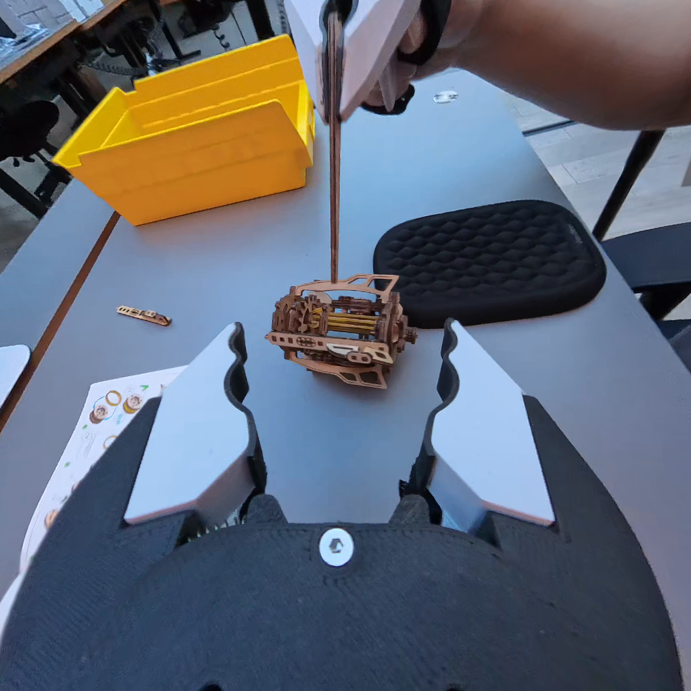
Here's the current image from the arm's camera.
quick q: the spot at pixel x=24, y=460 under 0.19 m from the cam? True or false?
Answer:
False.
I want to know how far the spot at pixel x=205, y=36 is from the camera. Answer in m. Just the number.
Answer:
3.980
Say how much deeper the spot at pixel x=262, y=208 sits than the spot at pixel x=590, y=496. Answer in m. Just the number.
Answer:
0.328
Looking at this photo, what's the depth of the spot at pixel x=621, y=492? Answer in m. Just the number.
Answer:
0.170
Give me the direct distance from the spot at pixel x=621, y=492 to the spot at pixel x=24, y=460. Answer in m. Just the number.
Answer:
0.463
